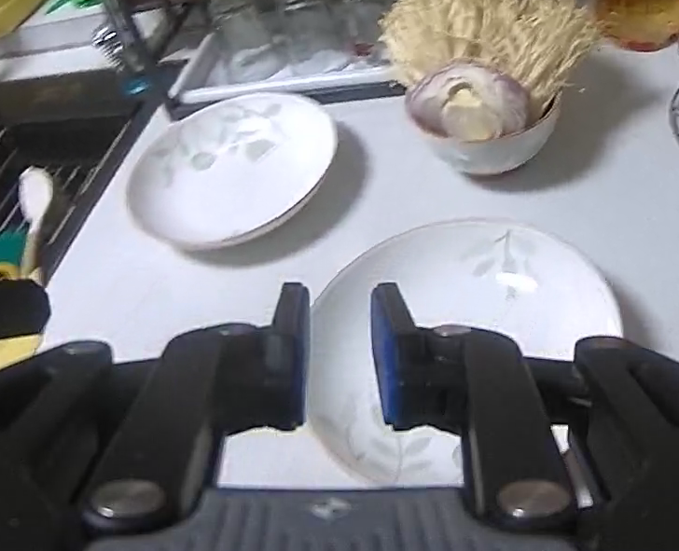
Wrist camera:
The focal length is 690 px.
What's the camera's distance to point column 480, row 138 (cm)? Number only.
45.6

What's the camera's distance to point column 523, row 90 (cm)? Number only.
44.3

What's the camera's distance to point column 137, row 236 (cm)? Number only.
57.7

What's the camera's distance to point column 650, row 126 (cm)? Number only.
50.8

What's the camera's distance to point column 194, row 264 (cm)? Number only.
53.9

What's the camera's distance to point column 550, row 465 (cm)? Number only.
6.7

